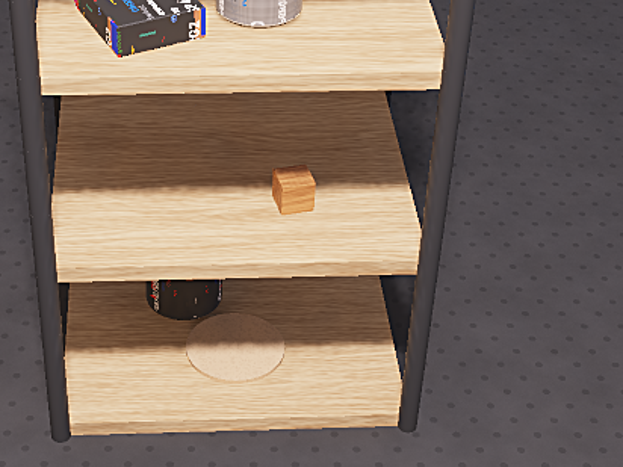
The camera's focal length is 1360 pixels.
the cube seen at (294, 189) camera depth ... 1099 mm
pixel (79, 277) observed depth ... 1052 mm
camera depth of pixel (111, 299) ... 1279 mm
